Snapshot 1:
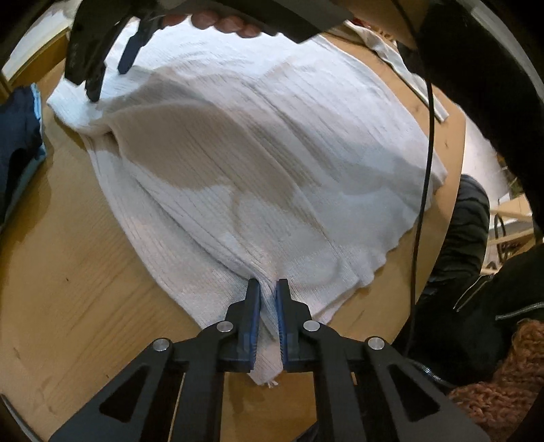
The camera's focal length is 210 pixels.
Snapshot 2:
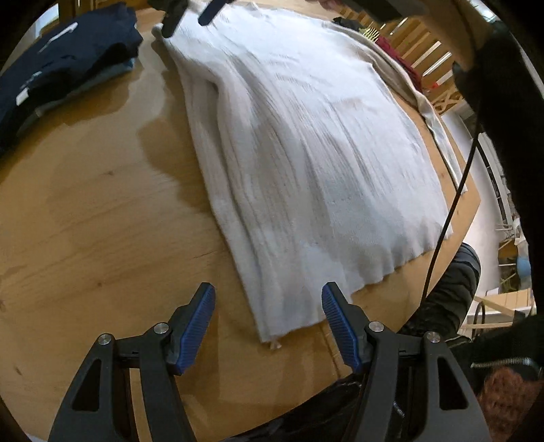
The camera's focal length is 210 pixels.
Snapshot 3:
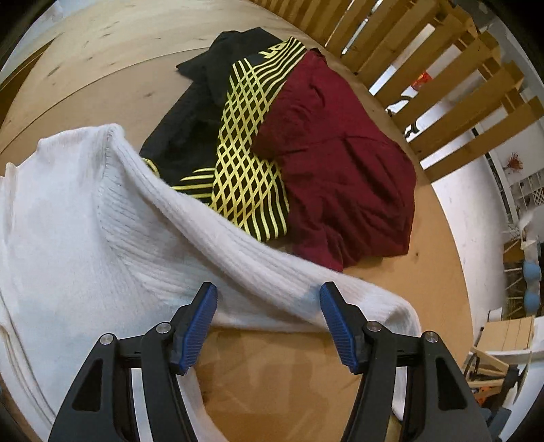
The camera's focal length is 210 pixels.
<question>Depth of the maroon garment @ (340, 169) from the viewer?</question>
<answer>~16.5 centimeters</answer>
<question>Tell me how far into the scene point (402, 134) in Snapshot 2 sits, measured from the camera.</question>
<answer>~25.1 centimeters</answer>
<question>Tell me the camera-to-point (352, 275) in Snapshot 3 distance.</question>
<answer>~19.0 centimeters</answer>
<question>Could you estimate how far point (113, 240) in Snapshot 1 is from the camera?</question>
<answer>~12.9 centimeters</answer>
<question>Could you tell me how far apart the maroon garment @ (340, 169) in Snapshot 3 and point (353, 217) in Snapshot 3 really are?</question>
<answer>~4.2 centimeters</answer>
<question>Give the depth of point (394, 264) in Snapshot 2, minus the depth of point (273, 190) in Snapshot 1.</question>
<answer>3.8 centimeters</answer>
